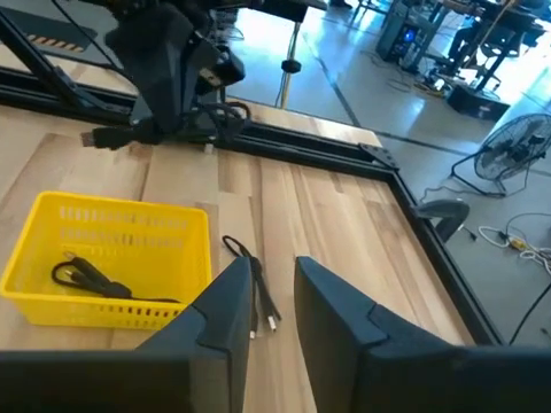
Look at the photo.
| left/right shift for the yellow basket located at x=142, y=240 | left 11 centimeters |
| camera range to the yellow basket located at x=142, y=240 | 37 centimeters |
